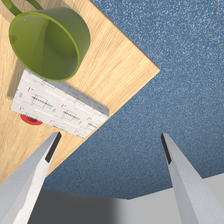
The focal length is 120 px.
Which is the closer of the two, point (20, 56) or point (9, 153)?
point (20, 56)

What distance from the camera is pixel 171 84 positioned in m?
1.188

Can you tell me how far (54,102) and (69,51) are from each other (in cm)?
13.9

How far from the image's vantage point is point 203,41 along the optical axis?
0.914 m

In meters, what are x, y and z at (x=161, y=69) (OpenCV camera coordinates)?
(0.482, -0.401, 1.088)

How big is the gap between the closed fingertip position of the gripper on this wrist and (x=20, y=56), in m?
0.183

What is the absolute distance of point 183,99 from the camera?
4.327 ft

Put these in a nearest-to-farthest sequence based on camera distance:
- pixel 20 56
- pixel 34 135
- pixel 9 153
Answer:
pixel 20 56
pixel 34 135
pixel 9 153

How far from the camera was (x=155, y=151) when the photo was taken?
2184 mm

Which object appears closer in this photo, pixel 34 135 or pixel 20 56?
pixel 20 56

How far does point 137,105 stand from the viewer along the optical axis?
1402mm

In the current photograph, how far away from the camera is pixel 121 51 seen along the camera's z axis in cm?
27.7

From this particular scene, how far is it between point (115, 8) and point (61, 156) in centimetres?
99.7

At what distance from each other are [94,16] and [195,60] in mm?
1158

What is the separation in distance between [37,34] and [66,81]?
12.5cm

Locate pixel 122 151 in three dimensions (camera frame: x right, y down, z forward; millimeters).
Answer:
(209, 731, 2179)

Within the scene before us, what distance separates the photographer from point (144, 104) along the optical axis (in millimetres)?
1387

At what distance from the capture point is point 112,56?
0.285 m

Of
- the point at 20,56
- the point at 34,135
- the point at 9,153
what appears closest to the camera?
the point at 20,56

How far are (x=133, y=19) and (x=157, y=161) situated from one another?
2.571m

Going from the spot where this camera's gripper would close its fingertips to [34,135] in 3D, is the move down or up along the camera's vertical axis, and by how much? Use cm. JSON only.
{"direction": "down", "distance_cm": 7.5}

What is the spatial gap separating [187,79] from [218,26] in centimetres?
44.1

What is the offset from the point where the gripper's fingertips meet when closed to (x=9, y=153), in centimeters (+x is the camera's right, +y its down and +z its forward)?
(-49.6, 18.1, 50.2)

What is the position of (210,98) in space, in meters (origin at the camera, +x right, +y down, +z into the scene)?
(1.175, -0.163, 1.302)

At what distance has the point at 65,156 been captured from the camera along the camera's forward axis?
2.121 feet
